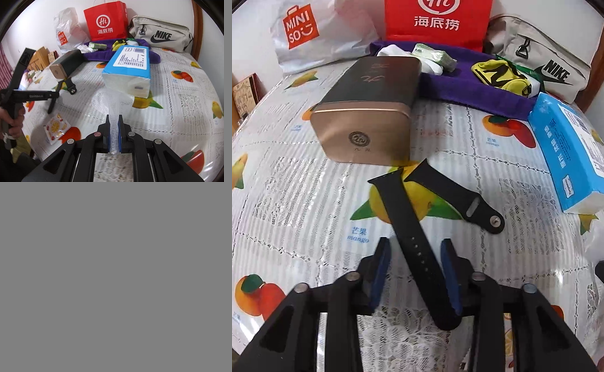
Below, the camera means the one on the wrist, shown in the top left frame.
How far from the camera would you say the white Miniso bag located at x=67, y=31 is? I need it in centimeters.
35.5 cm
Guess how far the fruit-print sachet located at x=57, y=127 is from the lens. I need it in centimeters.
14.7 cm
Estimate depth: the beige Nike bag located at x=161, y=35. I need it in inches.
12.0 in
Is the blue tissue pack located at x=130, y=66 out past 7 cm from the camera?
yes
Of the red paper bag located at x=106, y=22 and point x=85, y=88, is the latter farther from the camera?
no
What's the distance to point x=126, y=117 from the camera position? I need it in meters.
0.148 m
